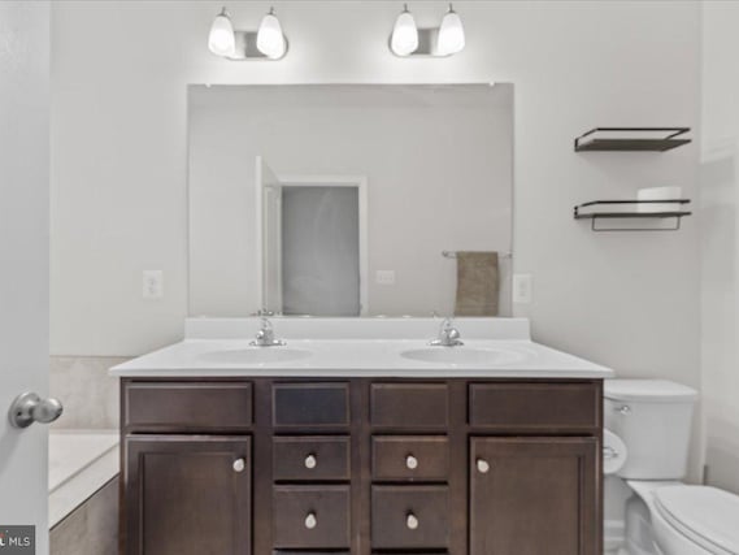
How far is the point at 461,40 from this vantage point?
188cm

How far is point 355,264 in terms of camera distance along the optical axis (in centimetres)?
195

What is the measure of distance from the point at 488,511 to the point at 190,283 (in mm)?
1457

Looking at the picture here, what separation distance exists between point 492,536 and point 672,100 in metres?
1.92

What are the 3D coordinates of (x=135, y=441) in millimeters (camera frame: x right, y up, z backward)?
(-726, -508, -1373)

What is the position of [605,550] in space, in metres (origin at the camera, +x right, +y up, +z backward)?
(0.98, -1.13, -1.87)

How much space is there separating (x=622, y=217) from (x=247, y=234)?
1.62m

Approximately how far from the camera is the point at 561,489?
54.4 inches

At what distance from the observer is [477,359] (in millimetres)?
1765

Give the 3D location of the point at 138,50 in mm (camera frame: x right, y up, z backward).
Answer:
(-1008, 991, -1929)

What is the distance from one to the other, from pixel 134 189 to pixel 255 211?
0.54 m

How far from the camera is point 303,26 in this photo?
195cm

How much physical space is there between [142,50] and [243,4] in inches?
19.1

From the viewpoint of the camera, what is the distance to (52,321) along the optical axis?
194cm

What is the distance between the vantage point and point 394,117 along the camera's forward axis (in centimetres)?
196

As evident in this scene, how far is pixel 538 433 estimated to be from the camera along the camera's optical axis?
140 centimetres

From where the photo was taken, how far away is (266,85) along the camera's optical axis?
195 centimetres

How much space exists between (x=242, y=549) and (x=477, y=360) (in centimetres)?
104
